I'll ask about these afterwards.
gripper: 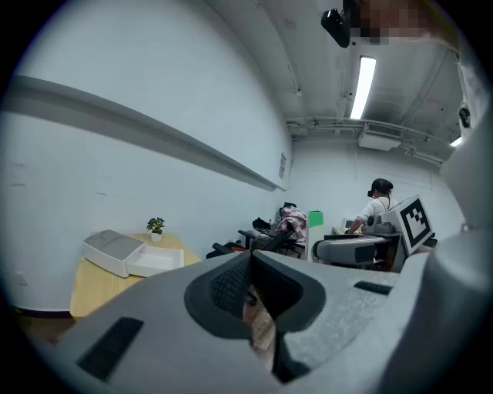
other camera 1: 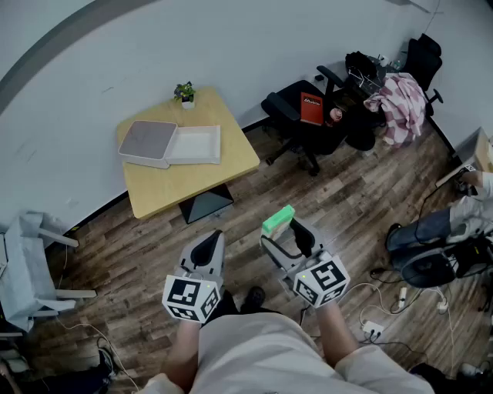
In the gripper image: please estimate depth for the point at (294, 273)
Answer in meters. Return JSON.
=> {"result_m": 0.061}
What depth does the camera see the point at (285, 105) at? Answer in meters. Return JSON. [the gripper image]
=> {"result_m": 2.028}
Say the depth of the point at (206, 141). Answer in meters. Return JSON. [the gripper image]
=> {"result_m": 0.843}
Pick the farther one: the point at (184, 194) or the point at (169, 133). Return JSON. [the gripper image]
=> {"result": "point at (184, 194)"}
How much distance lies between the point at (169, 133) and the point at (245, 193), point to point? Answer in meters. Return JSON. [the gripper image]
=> {"result_m": 1.208}
